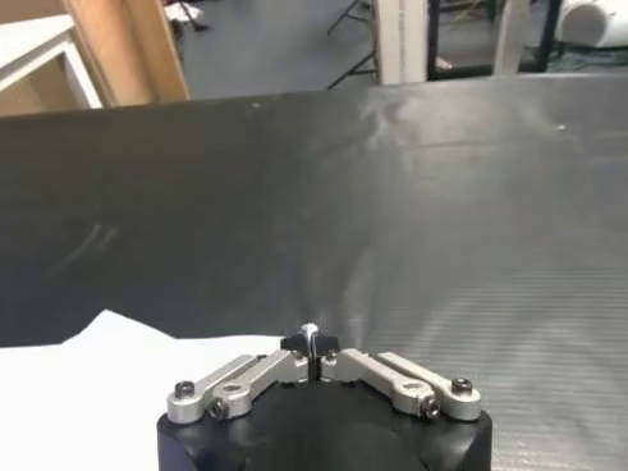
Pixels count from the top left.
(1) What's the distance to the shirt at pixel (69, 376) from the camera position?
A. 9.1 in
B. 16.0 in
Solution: A
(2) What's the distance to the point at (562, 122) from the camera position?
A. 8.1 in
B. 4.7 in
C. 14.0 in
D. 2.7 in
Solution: C
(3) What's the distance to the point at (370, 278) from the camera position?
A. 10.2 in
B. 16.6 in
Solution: A
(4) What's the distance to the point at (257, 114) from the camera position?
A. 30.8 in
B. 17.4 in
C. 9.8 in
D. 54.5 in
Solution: B
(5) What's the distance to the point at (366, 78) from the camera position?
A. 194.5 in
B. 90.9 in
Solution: B
